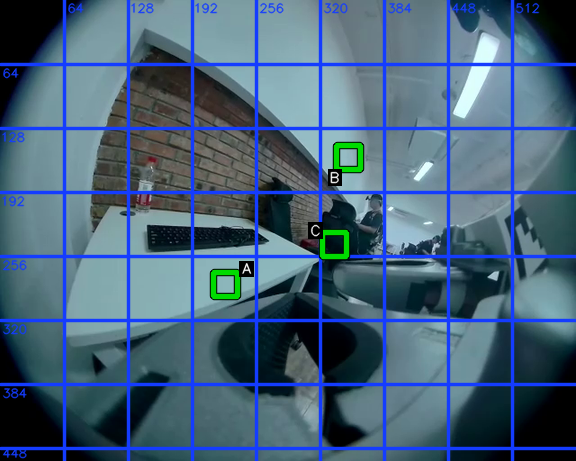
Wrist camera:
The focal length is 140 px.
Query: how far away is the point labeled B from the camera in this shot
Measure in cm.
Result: Approximately 190.7 cm.
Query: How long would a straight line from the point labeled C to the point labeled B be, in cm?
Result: Approximately 143.9 cm.
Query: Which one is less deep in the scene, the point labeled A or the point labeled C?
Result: The point labeled A.
